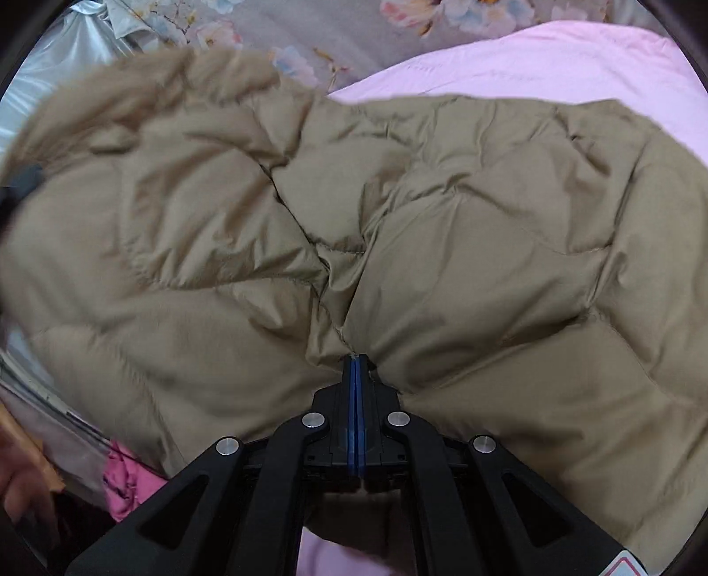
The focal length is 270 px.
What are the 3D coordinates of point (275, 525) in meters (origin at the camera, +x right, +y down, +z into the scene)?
(-0.016, 0.046, 0.039)

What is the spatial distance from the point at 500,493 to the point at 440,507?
0.02m

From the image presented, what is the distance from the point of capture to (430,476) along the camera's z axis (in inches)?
2.07

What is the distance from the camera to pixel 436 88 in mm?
359

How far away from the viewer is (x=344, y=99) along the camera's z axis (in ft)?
1.81

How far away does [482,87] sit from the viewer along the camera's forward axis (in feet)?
0.96

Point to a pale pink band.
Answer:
(553, 58)

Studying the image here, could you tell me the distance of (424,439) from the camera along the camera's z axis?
2.55 inches

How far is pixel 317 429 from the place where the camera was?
71 millimetres

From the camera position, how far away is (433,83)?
37.2cm

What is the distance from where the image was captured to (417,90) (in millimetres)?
389

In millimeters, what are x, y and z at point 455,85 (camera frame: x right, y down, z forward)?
(166, -351, 333)

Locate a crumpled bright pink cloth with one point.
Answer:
(122, 488)
